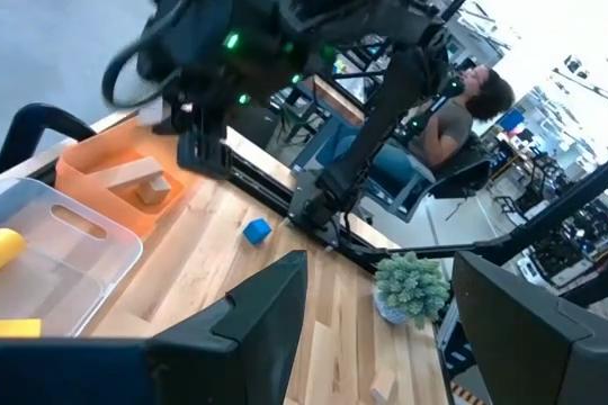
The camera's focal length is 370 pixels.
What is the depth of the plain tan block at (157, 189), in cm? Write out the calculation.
True span ≈ 4.4 cm
Edges: (140, 197), (169, 185)
Apparent span = √((169 − 140)² + (197 − 185)²) = 31 px
Depth = focal length × true span ÷ apparent span = 370 × 4.4 ÷ 31 = 52.5 cm
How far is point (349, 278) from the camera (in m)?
0.75
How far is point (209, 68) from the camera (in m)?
0.31
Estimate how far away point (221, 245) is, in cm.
58.0
